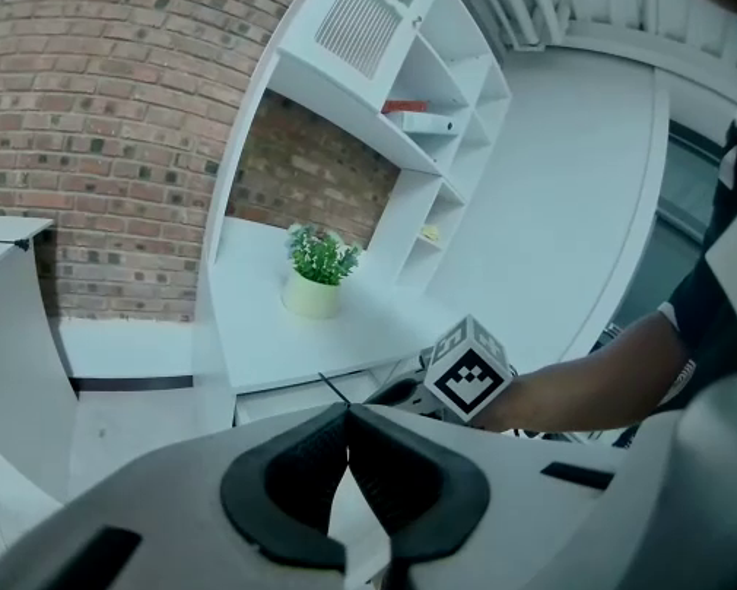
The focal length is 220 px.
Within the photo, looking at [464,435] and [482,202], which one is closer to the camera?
[464,435]

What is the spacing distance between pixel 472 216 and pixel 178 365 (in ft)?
5.726

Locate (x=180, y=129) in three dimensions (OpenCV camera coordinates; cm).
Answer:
(-54.6, -50.3, 42.4)

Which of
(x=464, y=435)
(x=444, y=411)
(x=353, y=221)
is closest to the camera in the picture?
(x=464, y=435)

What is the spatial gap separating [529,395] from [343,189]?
94.5cm

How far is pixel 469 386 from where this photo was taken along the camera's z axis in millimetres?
201

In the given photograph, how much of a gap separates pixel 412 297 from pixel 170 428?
1.184 m

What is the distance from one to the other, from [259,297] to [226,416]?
245mm

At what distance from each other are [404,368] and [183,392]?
1012 millimetres

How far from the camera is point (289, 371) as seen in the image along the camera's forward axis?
297 millimetres

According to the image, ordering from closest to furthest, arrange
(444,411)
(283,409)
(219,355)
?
(444,411), (219,355), (283,409)

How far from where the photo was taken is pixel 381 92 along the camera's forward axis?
18.11 inches

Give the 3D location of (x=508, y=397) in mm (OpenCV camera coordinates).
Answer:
(148, 106, 202)

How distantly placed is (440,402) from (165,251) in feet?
2.907

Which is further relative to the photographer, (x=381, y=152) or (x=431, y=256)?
(x=431, y=256)

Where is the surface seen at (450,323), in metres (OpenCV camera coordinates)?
(0.332, 0.115, 0.875)

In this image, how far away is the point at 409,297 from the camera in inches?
37.36

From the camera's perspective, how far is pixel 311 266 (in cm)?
42.2

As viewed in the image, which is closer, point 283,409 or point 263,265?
point 283,409

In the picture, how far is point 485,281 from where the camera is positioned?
1.201 meters

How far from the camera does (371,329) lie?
0.530 meters

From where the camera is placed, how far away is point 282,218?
801 millimetres

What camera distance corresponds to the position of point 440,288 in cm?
137.4
